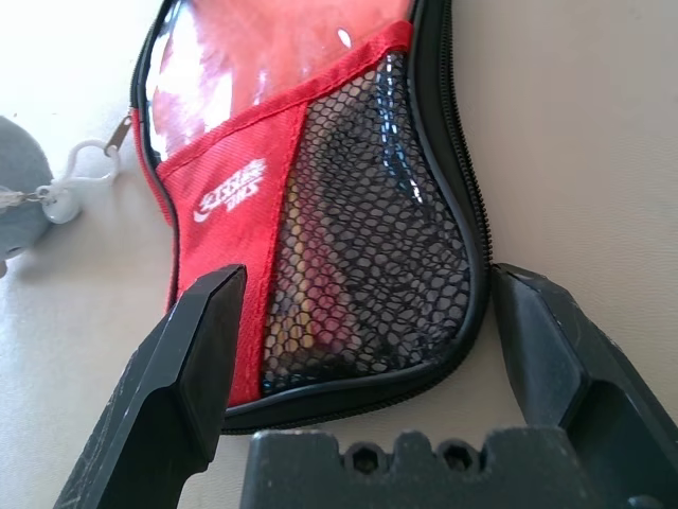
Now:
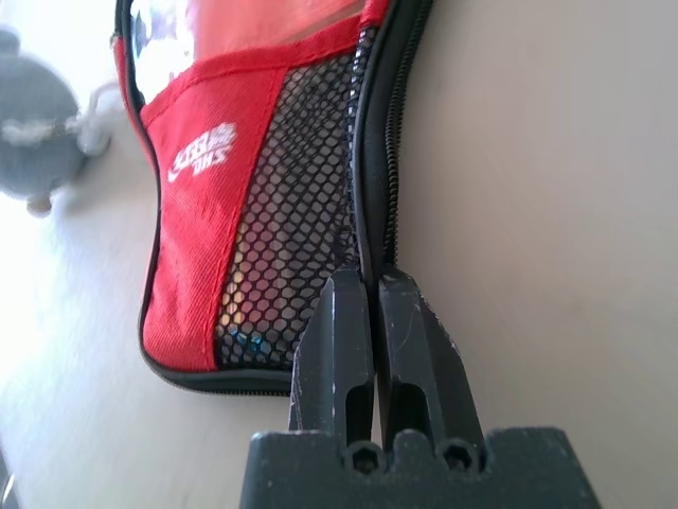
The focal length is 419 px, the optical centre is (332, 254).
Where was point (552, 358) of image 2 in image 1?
out of view
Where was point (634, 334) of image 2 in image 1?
out of view
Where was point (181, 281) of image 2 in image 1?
hidden
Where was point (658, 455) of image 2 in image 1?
out of view
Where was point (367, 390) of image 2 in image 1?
on the gripper
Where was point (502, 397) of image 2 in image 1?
out of view
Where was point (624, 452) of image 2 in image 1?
out of view
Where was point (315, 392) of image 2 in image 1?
on the gripper
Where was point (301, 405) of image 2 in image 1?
on the gripper
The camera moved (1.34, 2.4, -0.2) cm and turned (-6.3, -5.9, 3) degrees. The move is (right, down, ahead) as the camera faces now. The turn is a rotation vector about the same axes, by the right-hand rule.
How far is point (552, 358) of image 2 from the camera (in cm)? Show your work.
In image 1: out of view, so can't triangulate
Depth by eye ~ 10.2 cm
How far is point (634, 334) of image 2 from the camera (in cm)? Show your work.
In image 1: out of view, so can't triangulate
Depth by eye ~ 9.4 cm
